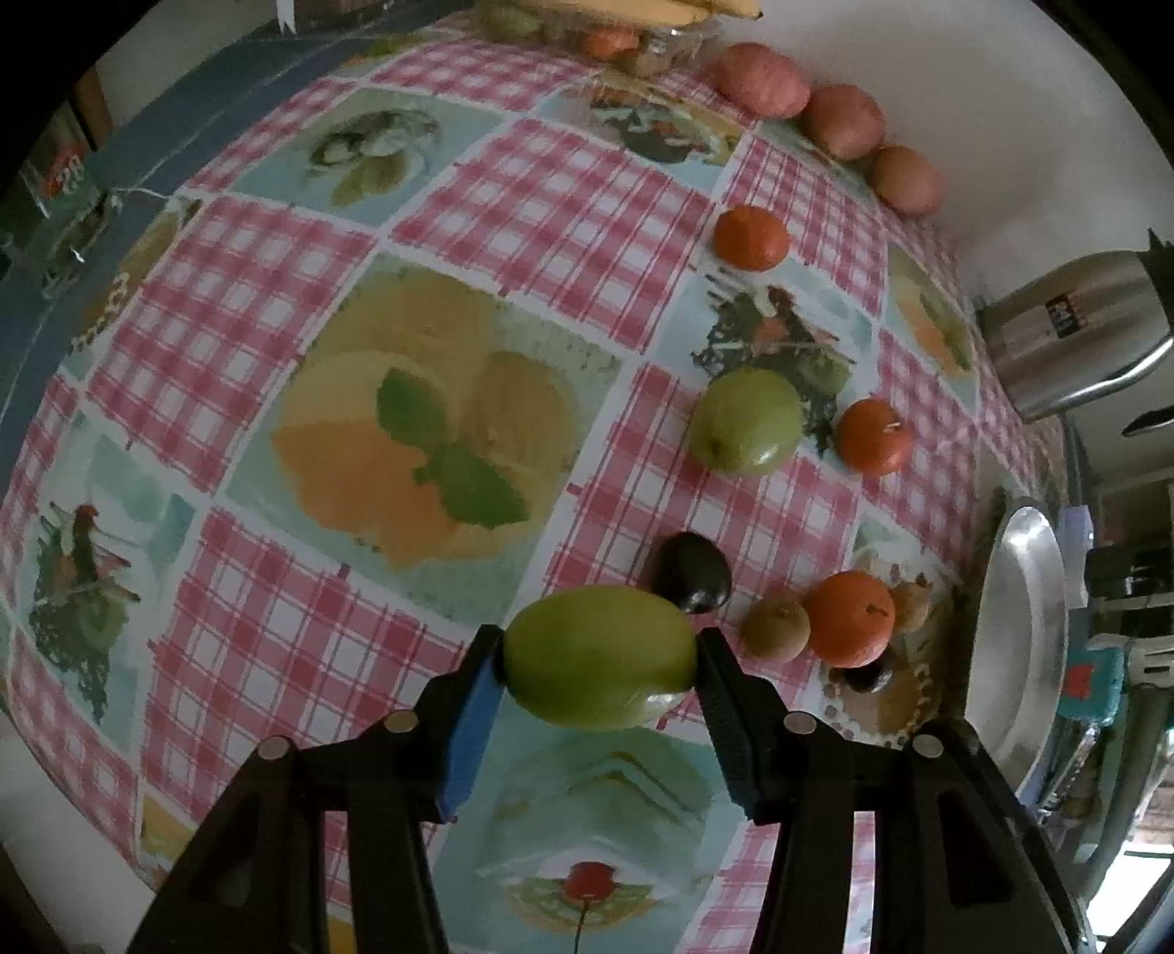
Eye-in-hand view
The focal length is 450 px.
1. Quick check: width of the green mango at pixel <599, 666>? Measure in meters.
0.04 meters
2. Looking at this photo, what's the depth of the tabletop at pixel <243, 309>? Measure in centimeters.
13 centimeters
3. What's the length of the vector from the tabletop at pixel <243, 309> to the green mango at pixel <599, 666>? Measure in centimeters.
19 centimeters
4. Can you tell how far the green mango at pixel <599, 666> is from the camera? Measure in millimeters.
94 millimeters
